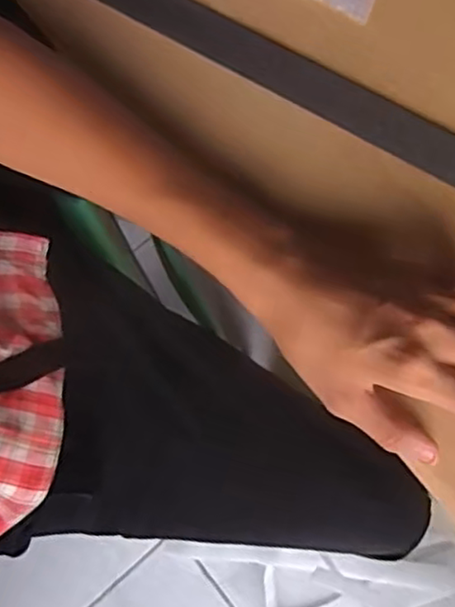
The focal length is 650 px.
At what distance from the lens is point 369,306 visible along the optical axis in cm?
31.3

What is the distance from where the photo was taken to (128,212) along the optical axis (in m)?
0.344

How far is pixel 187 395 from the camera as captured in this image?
0.553 meters

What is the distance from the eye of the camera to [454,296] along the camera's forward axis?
0.314 metres

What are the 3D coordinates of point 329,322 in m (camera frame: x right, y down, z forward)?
(0.051, 0.007, 0.315)

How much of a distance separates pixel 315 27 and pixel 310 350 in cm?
20.7

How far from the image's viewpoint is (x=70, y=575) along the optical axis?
1.057 m

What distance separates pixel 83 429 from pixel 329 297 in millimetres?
298

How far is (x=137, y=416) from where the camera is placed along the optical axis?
55.1 cm

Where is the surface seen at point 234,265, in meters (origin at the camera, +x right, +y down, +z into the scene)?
(0.005, -0.021, 0.326)

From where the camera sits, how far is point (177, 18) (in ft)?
1.298

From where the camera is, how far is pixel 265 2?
389 mm

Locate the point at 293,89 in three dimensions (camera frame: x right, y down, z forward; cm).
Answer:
(4.1, -13.1, 37.6)

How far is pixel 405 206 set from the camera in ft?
1.177

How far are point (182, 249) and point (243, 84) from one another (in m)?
0.119
